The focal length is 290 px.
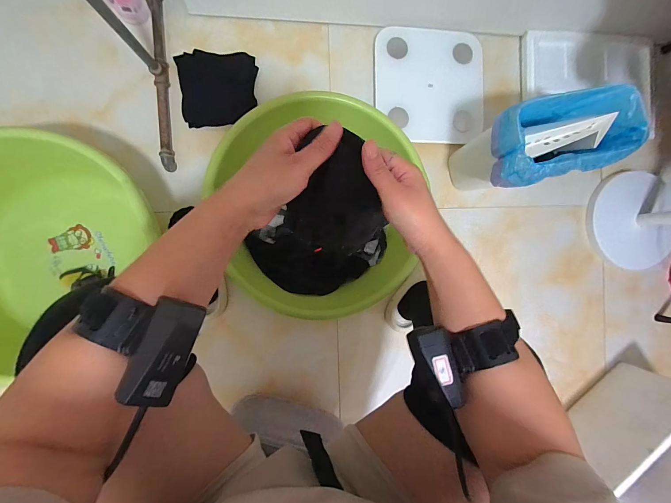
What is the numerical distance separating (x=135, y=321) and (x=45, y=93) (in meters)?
0.81

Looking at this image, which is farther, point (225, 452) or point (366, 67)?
point (366, 67)

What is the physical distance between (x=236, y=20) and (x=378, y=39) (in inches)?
13.93

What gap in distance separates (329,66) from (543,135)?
0.52 m

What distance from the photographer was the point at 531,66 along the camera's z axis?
791mm

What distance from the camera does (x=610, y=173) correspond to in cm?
83.6

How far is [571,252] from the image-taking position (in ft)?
2.75

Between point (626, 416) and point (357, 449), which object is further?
point (626, 416)

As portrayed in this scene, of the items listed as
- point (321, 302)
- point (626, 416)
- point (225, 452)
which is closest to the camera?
point (225, 452)

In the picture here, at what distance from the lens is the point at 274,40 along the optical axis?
730 millimetres

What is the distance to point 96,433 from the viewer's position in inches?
7.79

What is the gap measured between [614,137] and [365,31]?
62.0 centimetres

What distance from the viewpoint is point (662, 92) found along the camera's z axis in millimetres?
929

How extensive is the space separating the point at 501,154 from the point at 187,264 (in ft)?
1.94

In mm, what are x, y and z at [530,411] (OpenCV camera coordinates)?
(163, 134, 245)

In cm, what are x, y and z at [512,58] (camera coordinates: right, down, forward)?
(49.4, -53.8, 81.7)

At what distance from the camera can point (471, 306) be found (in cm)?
27.0

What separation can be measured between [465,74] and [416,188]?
684mm

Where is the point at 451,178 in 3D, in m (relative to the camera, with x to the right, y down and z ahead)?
(0.316, -0.198, 0.797)

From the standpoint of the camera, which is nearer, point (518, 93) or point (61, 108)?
point (61, 108)

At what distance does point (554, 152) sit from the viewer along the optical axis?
58.6 centimetres

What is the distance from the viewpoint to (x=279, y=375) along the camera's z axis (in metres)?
0.76

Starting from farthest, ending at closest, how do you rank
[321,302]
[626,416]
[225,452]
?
1. [626,416]
2. [321,302]
3. [225,452]
